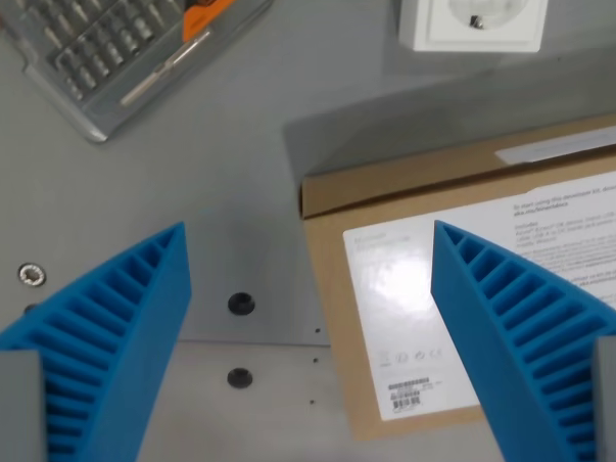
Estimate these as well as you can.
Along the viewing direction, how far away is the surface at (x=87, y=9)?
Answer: Approximately 32.0 cm
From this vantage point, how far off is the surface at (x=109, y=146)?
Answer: Approximately 36.6 cm
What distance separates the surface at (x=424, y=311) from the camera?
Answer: Approximately 34.3 cm
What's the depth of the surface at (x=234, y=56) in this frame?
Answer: Approximately 34.6 cm
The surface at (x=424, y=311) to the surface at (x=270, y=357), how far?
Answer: Approximately 13.4 cm
